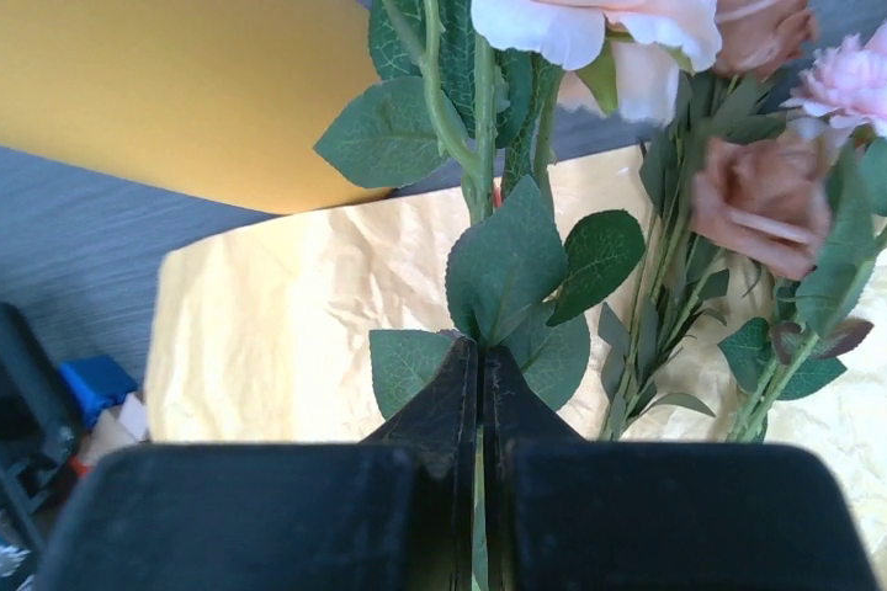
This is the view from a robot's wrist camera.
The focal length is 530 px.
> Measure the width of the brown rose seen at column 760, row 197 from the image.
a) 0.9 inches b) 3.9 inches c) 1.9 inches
c) 1.9 inches
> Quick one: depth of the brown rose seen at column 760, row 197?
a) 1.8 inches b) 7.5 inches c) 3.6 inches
b) 7.5 inches
